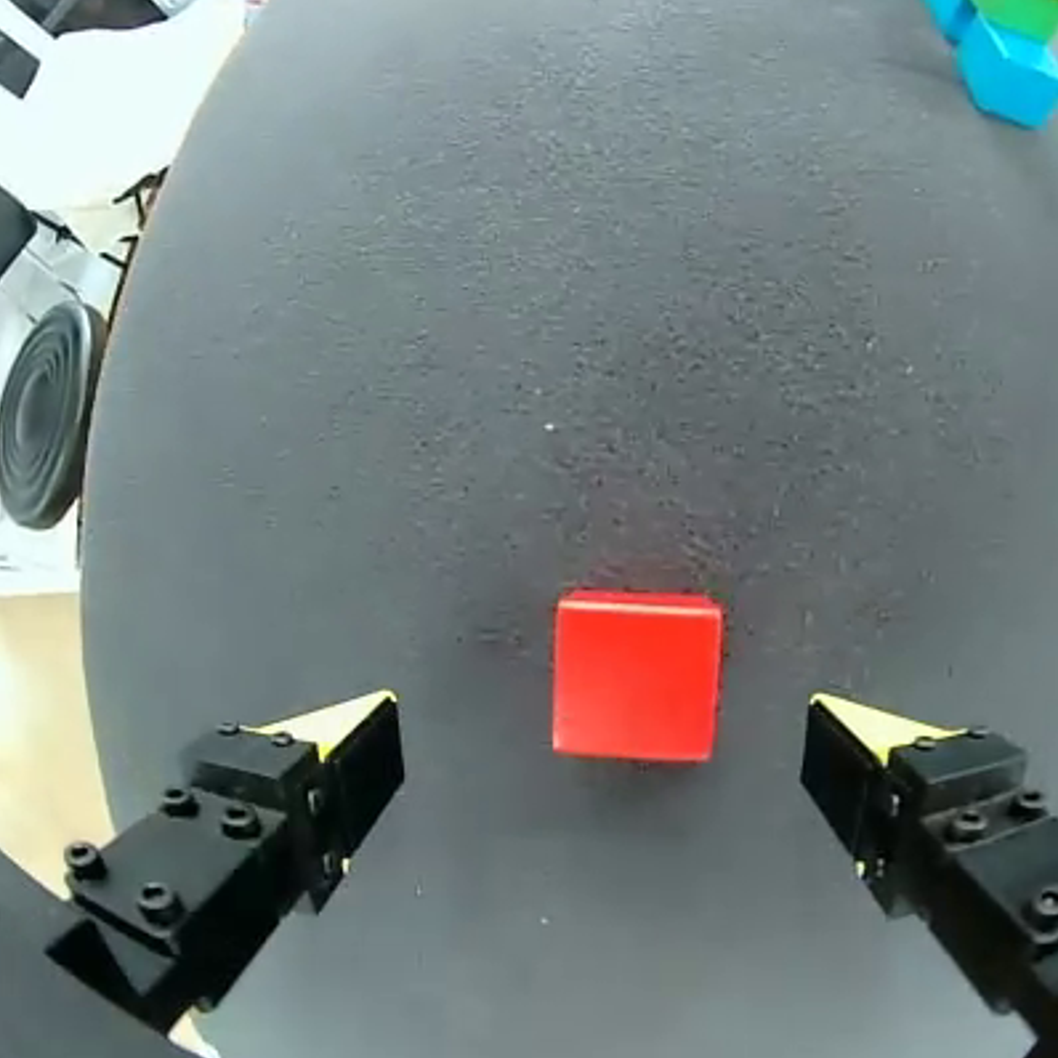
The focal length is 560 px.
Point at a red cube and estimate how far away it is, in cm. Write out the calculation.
Position in the image: (634, 676)
Endpoints: (555, 674), (722, 680)
Apparent size = √((722 − 555)² + (680 − 674)²) = 167 px
Real size ≈ 3.2 cm
Distance = focal length × real size / apparent size = 560 × 3.2 / 167 = 10.7 cm
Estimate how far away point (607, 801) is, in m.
0.13
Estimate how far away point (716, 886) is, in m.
0.12
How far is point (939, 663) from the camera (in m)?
0.12
